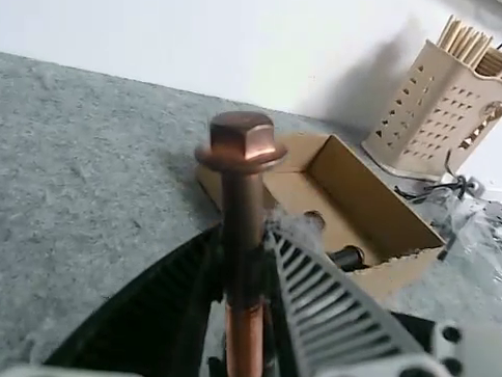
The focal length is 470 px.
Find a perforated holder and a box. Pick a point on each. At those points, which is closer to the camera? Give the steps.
Perforated holder: at (451, 97), depth ≈ 58.0 cm
Box: at (397, 265), depth ≈ 34.2 cm
Depths: 34.2 < 58.0
Closer: box
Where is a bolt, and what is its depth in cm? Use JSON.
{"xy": [241, 229], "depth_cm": 10.8}
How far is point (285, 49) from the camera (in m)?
0.554
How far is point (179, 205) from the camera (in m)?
0.350
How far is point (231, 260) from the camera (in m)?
0.113
